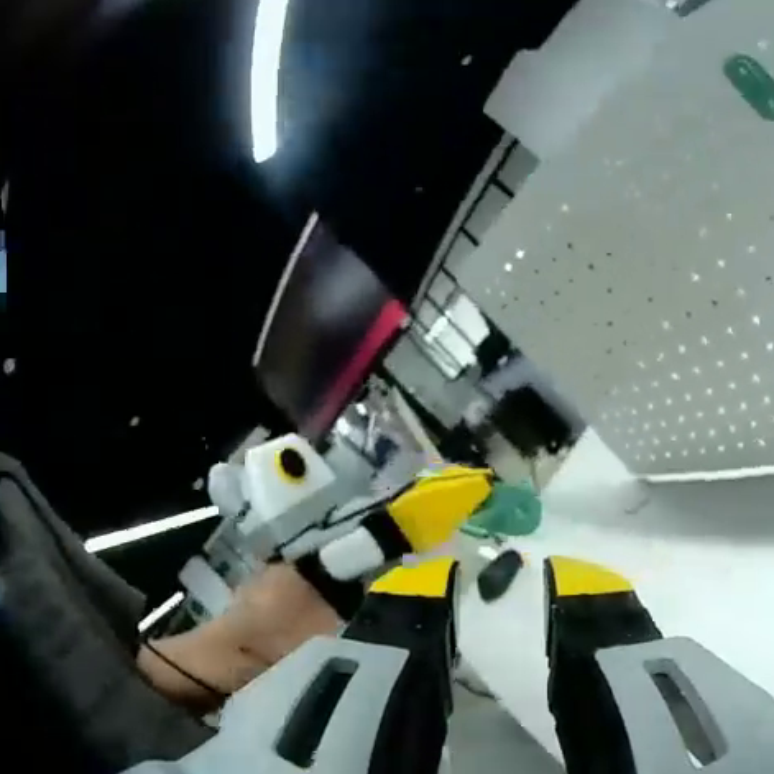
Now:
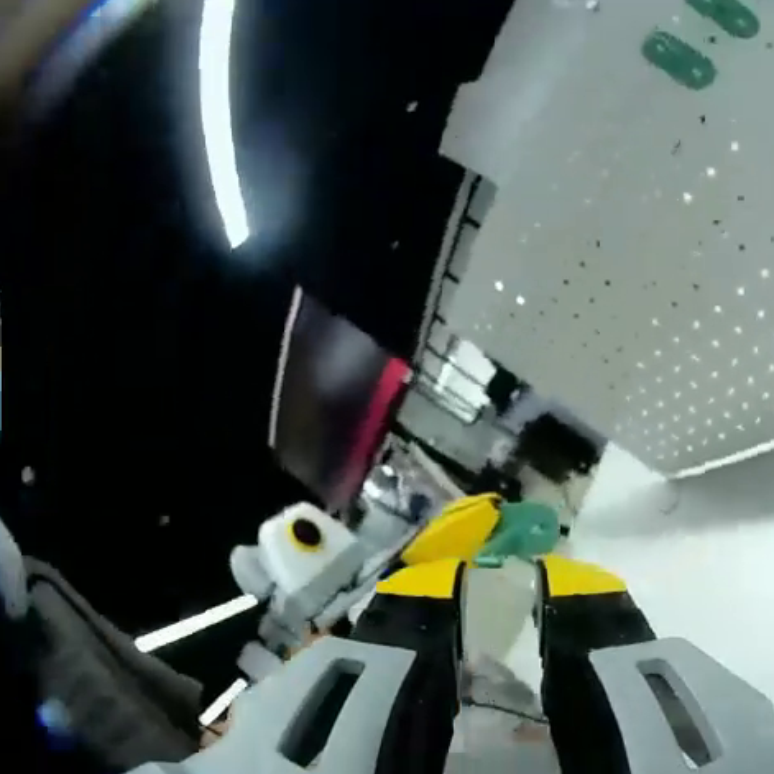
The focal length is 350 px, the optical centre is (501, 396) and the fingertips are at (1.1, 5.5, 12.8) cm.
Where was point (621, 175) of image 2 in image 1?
[671, 179]
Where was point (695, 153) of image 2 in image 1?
[749, 179]
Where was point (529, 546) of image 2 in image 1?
[511, 526]
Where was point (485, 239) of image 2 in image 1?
[515, 208]
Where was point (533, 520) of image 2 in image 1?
[518, 503]
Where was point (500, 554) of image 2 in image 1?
[482, 527]
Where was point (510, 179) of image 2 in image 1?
[555, 157]
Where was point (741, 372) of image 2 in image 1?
[736, 396]
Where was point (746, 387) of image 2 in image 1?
[737, 411]
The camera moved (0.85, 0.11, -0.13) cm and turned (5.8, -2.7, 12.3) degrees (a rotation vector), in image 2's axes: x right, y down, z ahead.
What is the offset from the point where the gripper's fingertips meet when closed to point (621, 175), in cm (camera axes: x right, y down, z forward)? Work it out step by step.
Match in image 1: (671, 179)
Lens distortion: too large to triangulate
Depth by eye ≈ 18.9 cm
Right of the camera ≈ 8.1 cm
Down from the camera ≈ -14.9 cm
Offset = (right, down, depth) - fingertips = (8.1, -14.9, 18.9) - (1.1, 5.5, 12.8) = (7.0, -20.4, 6.1) cm
Would closing now pinch that exact spot? no
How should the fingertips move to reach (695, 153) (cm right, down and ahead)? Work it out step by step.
Match in image 1: (749, 179)
Lens distortion: too large to triangulate
Depth by eye ≈ 15.0 cm
Right of the camera ≈ 12.0 cm
Down from the camera ≈ -15.0 cm
Offset = (right, down, depth) - fingertips = (12.0, -15.0, 15.0) - (1.1, 5.5, 12.8) = (10.9, -20.5, 2.2) cm
Would closing now pinch that exact spot? no
